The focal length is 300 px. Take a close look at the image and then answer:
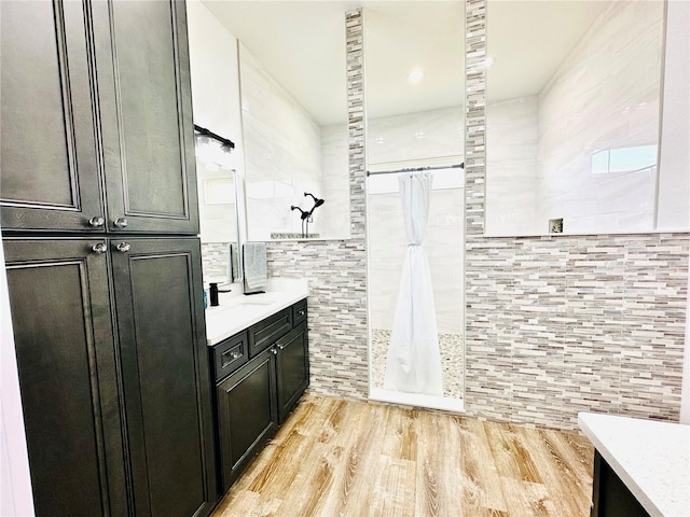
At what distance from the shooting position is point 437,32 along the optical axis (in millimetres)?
2240

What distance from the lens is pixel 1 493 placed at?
49 centimetres

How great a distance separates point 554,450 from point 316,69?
131 inches

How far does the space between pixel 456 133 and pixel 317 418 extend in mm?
3258

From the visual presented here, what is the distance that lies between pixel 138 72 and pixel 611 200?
9.26 feet

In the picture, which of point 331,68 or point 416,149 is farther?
point 416,149

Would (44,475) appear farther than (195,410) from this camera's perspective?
No

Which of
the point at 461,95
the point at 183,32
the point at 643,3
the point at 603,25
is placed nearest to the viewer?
the point at 183,32

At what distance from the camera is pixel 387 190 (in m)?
3.78

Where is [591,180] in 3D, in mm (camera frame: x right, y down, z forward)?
(1941, -616, 2375)

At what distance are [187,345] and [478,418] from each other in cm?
198

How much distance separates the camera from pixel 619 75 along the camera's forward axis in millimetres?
2027

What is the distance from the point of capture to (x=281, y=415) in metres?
1.99

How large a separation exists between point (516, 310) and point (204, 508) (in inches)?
79.8

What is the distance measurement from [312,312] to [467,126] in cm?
176

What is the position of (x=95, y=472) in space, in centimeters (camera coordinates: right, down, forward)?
(-71, 61, 86)

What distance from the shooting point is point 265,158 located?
2719 mm

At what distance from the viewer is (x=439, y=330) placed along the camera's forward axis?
3740 mm

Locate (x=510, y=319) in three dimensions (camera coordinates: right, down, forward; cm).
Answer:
(111, 41, 202)

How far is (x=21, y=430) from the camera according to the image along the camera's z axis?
0.53 metres

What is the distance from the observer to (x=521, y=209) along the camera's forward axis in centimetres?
332

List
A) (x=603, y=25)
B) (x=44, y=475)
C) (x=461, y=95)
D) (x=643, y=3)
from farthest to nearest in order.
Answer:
(x=461, y=95)
(x=603, y=25)
(x=643, y=3)
(x=44, y=475)

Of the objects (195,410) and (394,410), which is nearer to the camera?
(195,410)
